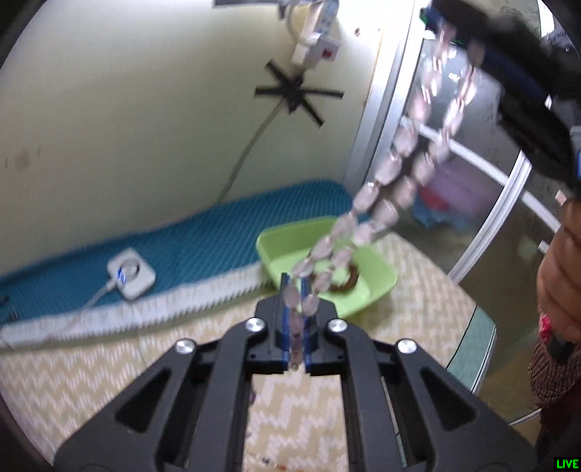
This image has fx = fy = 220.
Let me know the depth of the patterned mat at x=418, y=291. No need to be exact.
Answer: about 348 millimeters
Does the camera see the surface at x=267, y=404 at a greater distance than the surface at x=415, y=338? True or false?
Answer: false
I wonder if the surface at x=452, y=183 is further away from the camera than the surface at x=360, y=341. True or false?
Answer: true
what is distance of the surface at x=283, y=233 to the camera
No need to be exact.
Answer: about 339 millimeters
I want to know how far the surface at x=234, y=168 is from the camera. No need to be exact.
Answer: about 391 millimeters
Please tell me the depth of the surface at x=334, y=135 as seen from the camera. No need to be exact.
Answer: about 507 millimeters
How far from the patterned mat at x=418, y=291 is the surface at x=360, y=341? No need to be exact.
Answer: about 356 millimeters
